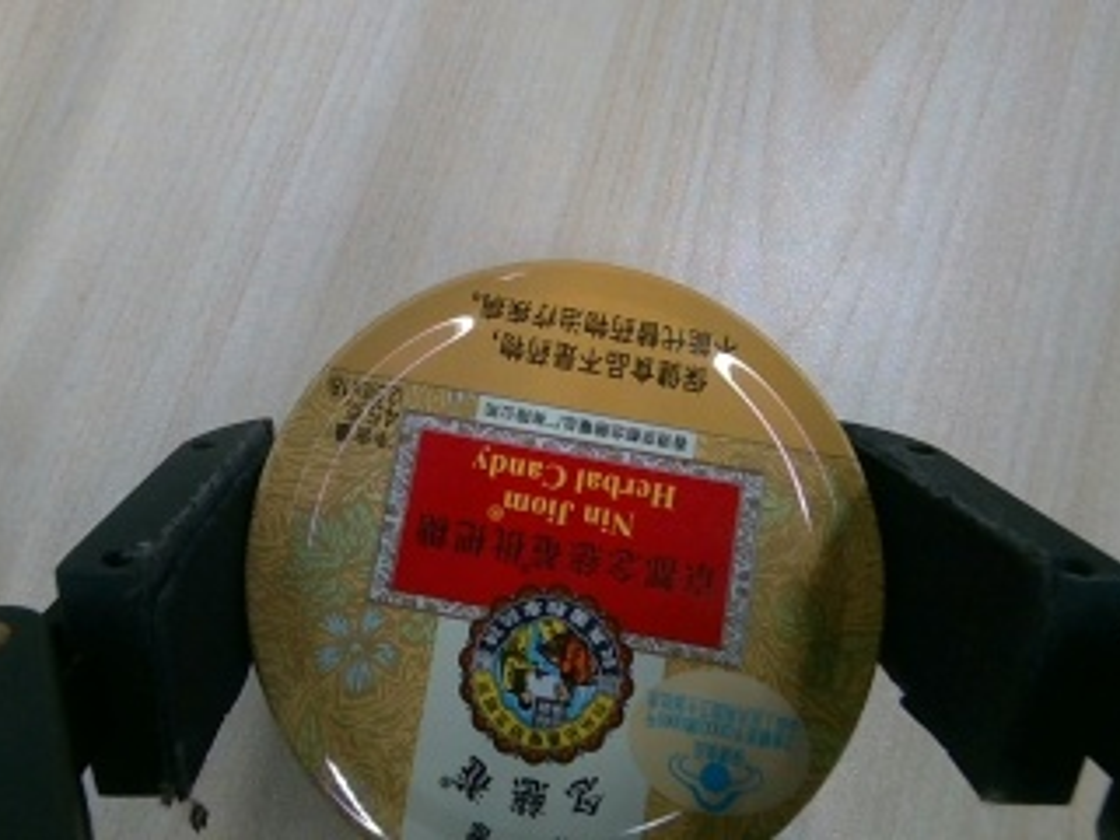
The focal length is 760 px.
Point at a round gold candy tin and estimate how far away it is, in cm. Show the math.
Location: (561, 579)
Endpoints: (249, 554), (875, 546)
Size in pixels = sqrt((875 - 249)^2 + (554 - 546)^2) = 626 px
True size ≈ 6.6 cm
Distance = focal length * true size / size in pixels = 760 * 6.6 / 626 = 8.0 cm
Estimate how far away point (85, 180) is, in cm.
11.6
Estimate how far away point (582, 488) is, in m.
0.079
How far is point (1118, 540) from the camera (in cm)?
11.3
